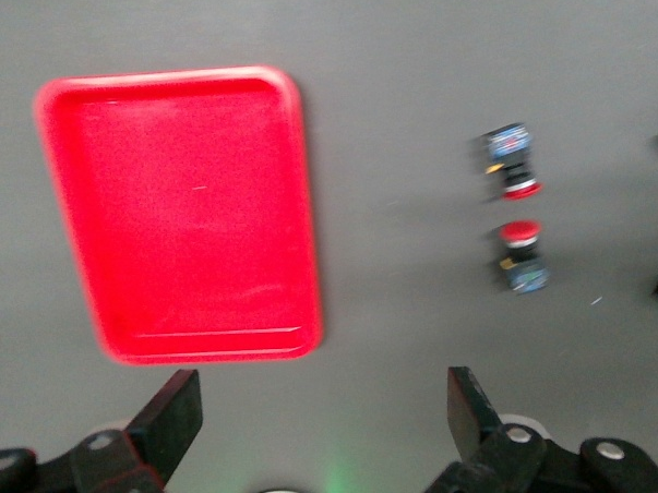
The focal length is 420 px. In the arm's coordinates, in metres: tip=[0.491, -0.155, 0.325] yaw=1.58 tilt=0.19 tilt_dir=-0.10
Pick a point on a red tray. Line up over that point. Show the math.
Red tray: pixel (178, 166)
Going straight down, the gripper lands at: (349, 210)
Error right in the picture ≈ -0.188 m
Error up in the picture ≈ 0.055 m
Picture right, in the arm's axes = (cos(yaw), sin(yaw)) = (cos(1.58), sin(1.58)) = (-0.009, 1.000)
Picture up, in the arm's axes = (-sin(yaw), cos(yaw)) = (-1.000, -0.009)
Move = error right * picture right + error up * picture up = -0.188 * (-0.009, 1.000) + 0.055 * (-1.000, -0.009) = (-0.053, -0.188) m
Target = tip + move = (0.491, -0.155) + (-0.053, -0.188) = (0.438, -0.343) m
Length of the move = sqrt((-0.053)^2 + (-0.188)^2) = 0.195 m
Lined up before moving (within 0.02 m)? 0.195 >= 0.02, so no
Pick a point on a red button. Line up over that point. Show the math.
Red button: pixel (519, 230)
Going straight down, the gripper lands at: (349, 210)
Error right in the picture ≈ 0.189 m
Error up in the picture ≈ -0.023 m
Picture right, in the arm's axes = (cos(yaw), sin(yaw)) = (cos(1.58), sin(1.58)) = (-0.009, 1.000)
Picture up, in the arm's axes = (-sin(yaw), cos(yaw)) = (-1.000, -0.009)
Move = error right * picture right + error up * picture up = 0.189 * (-0.009, 1.000) + (-0.023) * (-1.000, -0.009) = (0.021, 0.189) m
Target = tip + move = (0.491, -0.155) + (0.021, 0.189) = (0.512, 0.034) m
Length of the move = sqrt(0.021^2 + 0.189^2) = 0.190 m
Lined up before moving (within 0.02 m)? 0.190 >= 0.02, so no
